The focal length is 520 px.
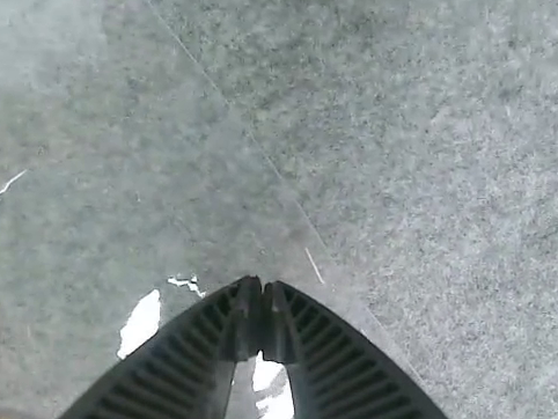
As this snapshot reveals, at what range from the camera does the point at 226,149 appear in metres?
0.227

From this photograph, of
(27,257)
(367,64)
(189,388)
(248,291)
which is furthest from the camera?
(27,257)

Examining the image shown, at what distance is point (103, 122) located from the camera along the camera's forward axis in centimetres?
22.5

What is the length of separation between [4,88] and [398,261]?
7.29 inches

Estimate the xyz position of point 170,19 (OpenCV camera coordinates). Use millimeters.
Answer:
(-43, -77, 213)

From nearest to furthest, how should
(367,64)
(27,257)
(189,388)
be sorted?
(189,388) < (367,64) < (27,257)

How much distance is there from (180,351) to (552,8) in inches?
7.84

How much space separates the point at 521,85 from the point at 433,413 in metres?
0.174

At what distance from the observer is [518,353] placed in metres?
0.252

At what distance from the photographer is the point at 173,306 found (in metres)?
0.248

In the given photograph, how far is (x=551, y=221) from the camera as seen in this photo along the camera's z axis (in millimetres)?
233

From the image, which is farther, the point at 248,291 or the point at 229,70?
the point at 229,70

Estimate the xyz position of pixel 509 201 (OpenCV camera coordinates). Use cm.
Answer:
(10.4, -0.3, 23.1)

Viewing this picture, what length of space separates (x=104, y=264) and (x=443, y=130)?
0.163 metres

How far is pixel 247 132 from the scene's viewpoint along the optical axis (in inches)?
8.85

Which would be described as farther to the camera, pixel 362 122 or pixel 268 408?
pixel 268 408

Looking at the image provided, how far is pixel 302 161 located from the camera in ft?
0.747

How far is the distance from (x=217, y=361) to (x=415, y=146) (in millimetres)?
152

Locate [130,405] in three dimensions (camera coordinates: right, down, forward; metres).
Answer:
(-0.025, 0.033, 0.089)

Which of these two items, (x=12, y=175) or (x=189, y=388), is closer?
(x=189, y=388)

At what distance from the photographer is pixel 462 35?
8.33 inches

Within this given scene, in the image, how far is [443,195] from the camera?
230 mm

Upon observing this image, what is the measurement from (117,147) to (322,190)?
9.0cm
